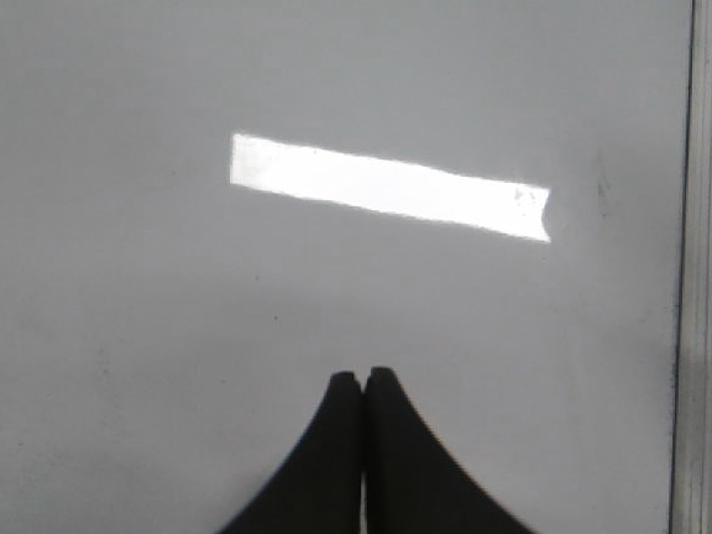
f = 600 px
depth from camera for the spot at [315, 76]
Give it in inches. Roughly 7.8 inches from the viewpoint.
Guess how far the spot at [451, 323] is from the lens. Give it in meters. The camera is 0.182 meters from the spot at [451, 323].
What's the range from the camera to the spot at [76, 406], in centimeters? It's about 16.8 centimeters away.
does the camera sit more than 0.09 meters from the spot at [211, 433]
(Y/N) Y
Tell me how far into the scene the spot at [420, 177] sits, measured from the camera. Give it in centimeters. I'd estimate 19.3 centimeters.
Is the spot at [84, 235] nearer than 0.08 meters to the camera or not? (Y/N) N
